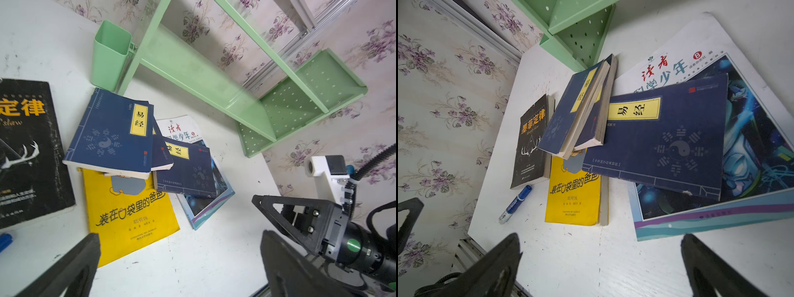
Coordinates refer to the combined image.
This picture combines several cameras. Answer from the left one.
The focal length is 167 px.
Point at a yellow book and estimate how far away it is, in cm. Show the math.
Pixel: (128, 213)
Endpoints: (88, 219), (169, 199)
Apparent span = sqrt((169 - 88)**2 + (219 - 199)**2) = 83 px
Physical span ~ 14.2 cm
Depth = focal length * physical span / apparent span = 167 * 14.2 / 83 = 28.6 cm
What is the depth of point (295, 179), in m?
0.71
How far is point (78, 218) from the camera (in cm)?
25.1
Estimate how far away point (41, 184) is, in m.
0.23
